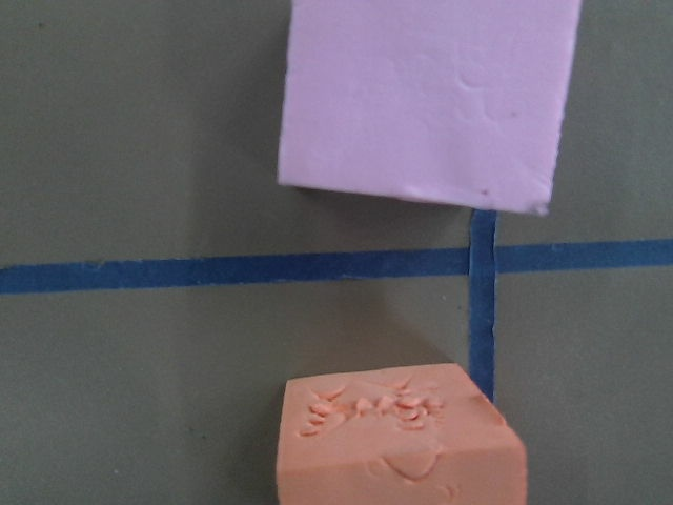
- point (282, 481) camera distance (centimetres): 11.5
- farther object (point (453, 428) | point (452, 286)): point (452, 286)
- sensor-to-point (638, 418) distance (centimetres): 18.3
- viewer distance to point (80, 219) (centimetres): 16.0
